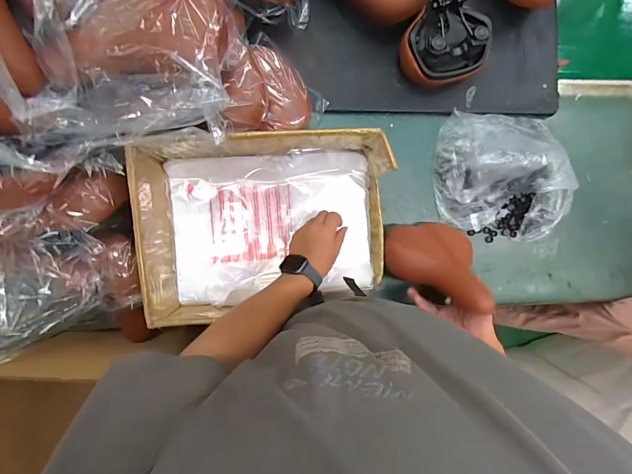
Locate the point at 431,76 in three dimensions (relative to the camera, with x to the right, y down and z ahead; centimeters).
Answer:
(24.4, -33.9, 73.2)

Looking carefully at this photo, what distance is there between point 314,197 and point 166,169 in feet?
0.983

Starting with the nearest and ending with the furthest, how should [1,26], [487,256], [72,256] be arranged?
[1,26]
[72,256]
[487,256]

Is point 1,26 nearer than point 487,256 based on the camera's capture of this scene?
Yes

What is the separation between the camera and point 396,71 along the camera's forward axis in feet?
2.545

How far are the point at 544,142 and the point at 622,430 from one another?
2.989 ft

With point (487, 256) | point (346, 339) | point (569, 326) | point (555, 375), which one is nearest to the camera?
point (346, 339)

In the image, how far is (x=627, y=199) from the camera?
2.755 ft

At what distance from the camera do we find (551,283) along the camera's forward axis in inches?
32.35

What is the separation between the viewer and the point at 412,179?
2.627 feet

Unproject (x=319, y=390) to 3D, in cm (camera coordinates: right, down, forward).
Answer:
(0.2, 10.0, 22.6)

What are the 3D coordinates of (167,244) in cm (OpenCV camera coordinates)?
(-28.0, 1.3, 65.3)

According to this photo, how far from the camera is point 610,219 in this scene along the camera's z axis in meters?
0.824

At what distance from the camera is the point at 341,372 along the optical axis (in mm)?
246

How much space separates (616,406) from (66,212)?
149.8 centimetres

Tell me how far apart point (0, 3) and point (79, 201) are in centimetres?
25.3

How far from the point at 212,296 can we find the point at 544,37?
3.018 feet

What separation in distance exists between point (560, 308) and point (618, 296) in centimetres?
20.0

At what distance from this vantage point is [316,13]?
74.8 centimetres

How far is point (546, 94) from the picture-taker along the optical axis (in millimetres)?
806

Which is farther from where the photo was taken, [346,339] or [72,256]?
[72,256]

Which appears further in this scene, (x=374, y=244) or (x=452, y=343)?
(x=374, y=244)

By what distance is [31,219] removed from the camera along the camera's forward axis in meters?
0.526
